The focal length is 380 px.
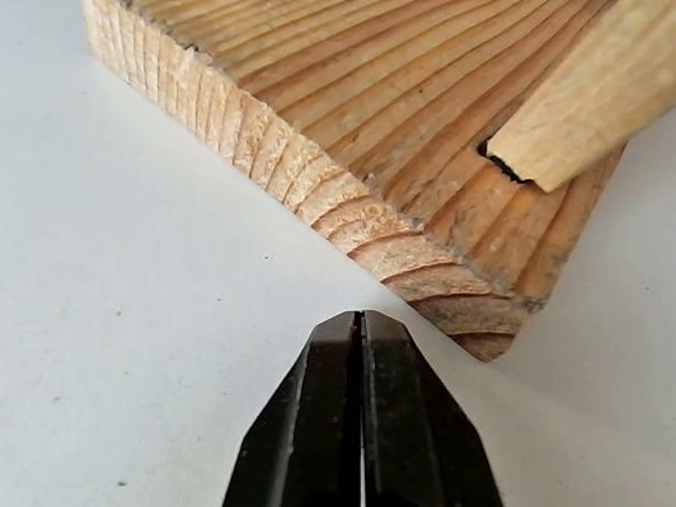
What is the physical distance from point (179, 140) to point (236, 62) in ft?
0.111

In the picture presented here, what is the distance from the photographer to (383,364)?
0.068 m

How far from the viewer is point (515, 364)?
107 mm

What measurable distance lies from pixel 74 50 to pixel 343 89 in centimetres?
9.8

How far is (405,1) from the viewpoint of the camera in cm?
15.1

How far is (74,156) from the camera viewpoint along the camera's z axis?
0.119 metres

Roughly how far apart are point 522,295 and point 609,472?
0.184 feet

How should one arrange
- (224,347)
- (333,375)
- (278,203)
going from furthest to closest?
1. (278,203)
2. (224,347)
3. (333,375)

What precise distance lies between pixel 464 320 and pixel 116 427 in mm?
87

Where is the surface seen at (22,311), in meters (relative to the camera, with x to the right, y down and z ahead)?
(-0.074, 0.014, 0.092)

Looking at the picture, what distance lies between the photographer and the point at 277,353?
0.320 feet

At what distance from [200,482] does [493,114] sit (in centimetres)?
12.8

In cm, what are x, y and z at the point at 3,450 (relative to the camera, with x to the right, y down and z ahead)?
(-6.8, 4.0, 7.6)

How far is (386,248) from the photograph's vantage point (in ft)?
0.343

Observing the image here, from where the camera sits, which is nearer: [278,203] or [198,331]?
[198,331]

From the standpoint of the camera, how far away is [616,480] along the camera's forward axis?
0.093 metres

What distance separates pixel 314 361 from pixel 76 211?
84 millimetres

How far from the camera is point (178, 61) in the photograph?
11.6cm

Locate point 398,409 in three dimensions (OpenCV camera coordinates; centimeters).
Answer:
(1.0, 2.5, 6.0)

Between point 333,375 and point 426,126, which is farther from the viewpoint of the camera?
point 426,126

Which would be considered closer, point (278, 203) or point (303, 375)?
point (303, 375)

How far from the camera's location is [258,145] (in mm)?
115

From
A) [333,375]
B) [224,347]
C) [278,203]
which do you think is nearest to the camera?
[333,375]
